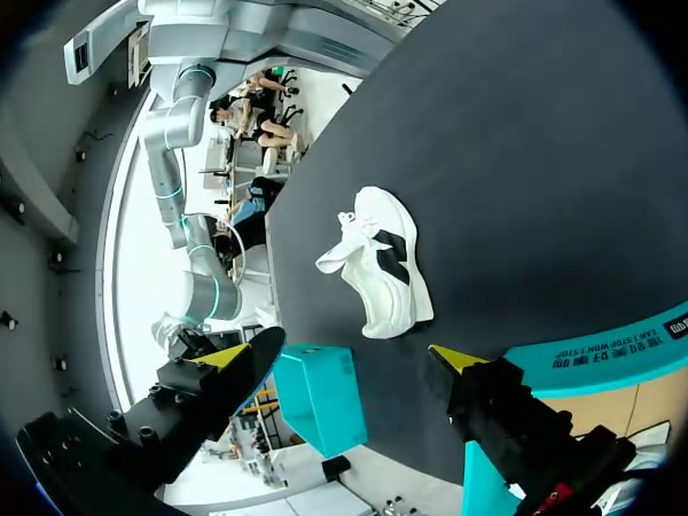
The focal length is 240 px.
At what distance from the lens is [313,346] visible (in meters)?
0.741

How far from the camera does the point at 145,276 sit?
2.394 metres

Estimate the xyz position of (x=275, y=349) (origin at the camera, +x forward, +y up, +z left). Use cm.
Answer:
(28.6, -11.7, 8.7)

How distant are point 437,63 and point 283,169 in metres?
2.827

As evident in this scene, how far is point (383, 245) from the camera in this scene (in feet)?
1.321

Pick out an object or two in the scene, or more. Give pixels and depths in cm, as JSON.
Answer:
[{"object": "sneaker", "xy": [376, 274], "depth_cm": 37.7}]

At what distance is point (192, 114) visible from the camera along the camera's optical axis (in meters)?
0.452

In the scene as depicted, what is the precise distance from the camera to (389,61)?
431 millimetres

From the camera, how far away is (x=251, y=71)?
1.957 feet

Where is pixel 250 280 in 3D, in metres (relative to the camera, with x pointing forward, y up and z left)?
(3.201, -0.313, 1.303)

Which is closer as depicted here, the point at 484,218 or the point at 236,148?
the point at 484,218

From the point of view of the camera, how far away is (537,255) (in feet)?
0.798

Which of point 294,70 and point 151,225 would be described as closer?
point 151,225

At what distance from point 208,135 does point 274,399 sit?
4304 mm

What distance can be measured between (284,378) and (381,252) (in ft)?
2.306

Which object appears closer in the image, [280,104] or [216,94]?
[216,94]

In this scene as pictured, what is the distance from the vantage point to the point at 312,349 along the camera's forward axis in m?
0.690

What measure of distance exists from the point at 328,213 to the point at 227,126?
3.058m
